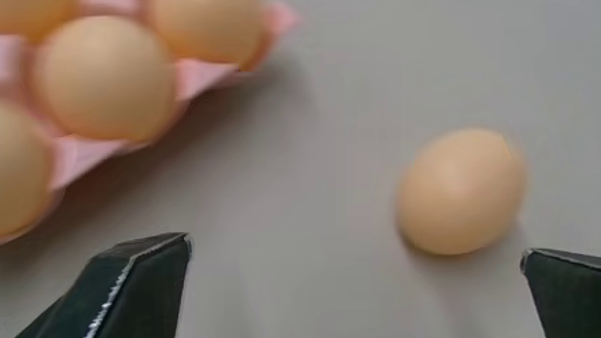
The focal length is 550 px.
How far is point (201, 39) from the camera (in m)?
0.175
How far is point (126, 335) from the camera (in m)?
0.068
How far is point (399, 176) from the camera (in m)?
0.197
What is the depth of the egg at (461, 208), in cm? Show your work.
Actual size ~ 3.9 cm
Edge pixels: (461, 131), (461, 253)
Size in pixels = 253 - 131 = 122 px
Depth = focal length * actual size / size in pixels = 550 * 3.9 / 122 = 17.6 cm
